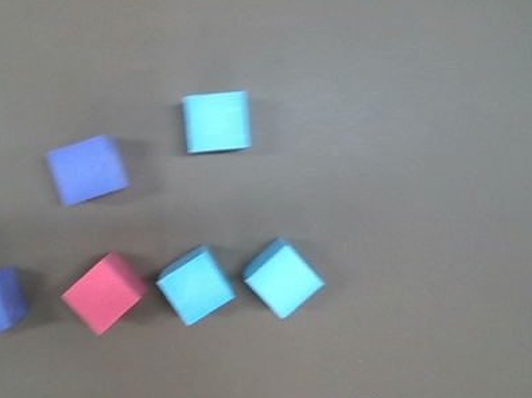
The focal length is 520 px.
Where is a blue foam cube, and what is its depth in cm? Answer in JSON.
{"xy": [195, 287], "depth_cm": 56.5}
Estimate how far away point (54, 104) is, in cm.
59.4
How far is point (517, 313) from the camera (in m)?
0.64
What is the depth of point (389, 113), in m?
0.60
